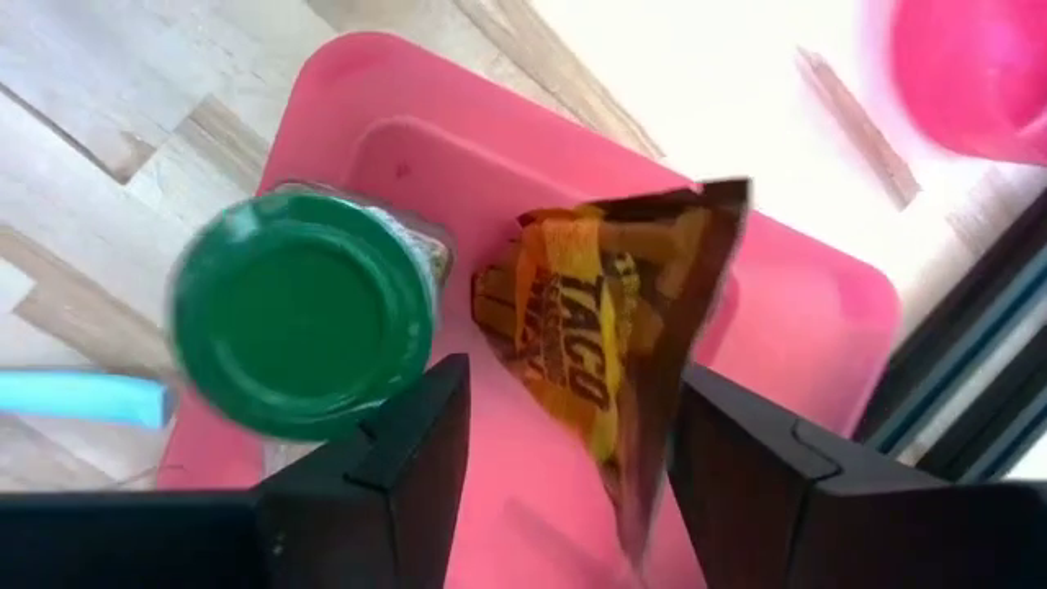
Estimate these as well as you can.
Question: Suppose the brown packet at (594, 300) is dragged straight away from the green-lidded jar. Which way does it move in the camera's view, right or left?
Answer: right

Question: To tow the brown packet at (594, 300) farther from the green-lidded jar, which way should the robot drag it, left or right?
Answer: right

